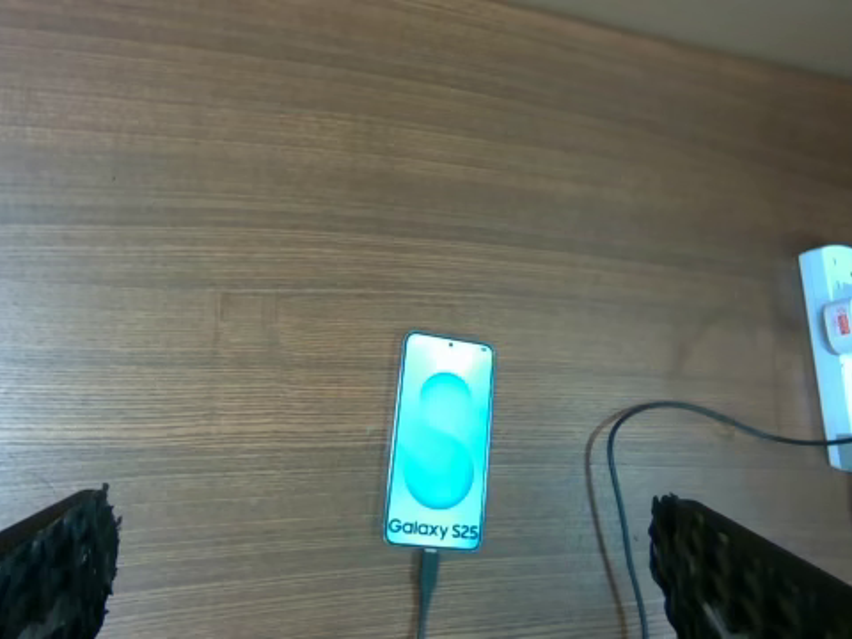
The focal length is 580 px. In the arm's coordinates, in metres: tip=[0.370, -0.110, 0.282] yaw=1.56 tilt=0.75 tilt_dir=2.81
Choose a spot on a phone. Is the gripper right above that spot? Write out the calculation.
Phone: at (442, 414)
Spot straight below the gripper: (265, 480)
Gap right in the image ≈ 0.120 m
Gap up in the image ≈ 0.045 m
Image right, in the arm's axes = (cos(yaw), sin(yaw)) = (cos(1.56), sin(1.56)) = (0.011, 1.000)
Image up, in the arm's axes = (-sin(yaw), cos(yaw)) = (-1.000, 0.011)
Move = gap right * image right + gap up * image up = 0.120 * (0.011, 1.000) + 0.045 * (-1.000, 0.011) = (-0.044, 0.120) m
New position = tip + move = (0.370, -0.110) + (-0.044, 0.120) = (0.326, 0.010) m
Length of the move = sqrt((-0.044)^2 + 0.120^2) = 0.128 m
Lined up (within 0.02 m)? 0.128 >= 0.02, so no
